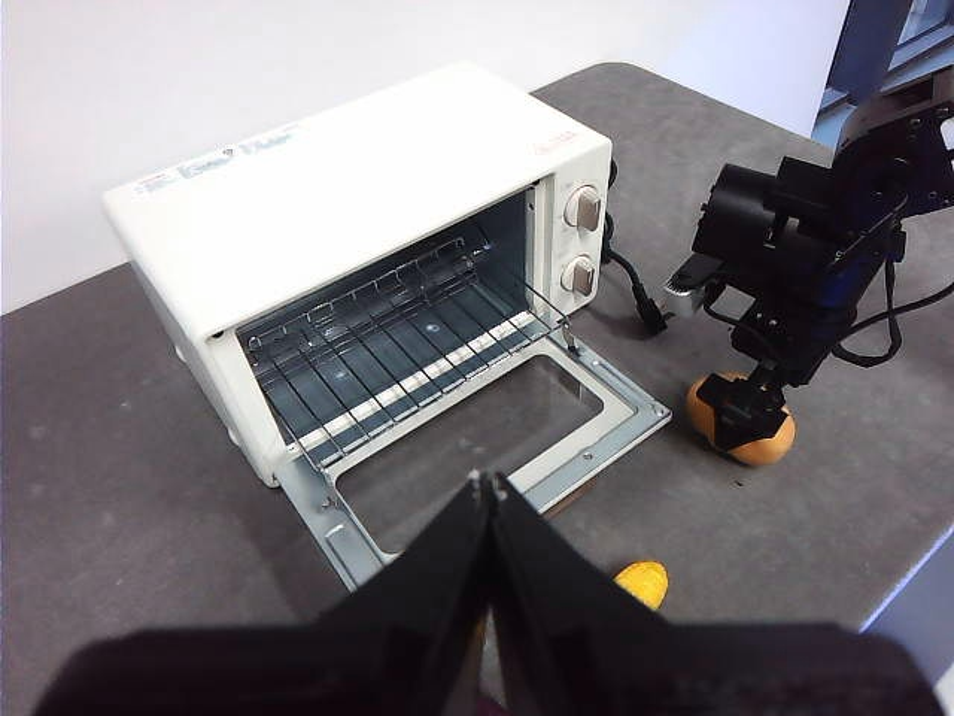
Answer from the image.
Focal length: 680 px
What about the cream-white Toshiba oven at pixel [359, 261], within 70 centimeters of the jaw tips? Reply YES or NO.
YES
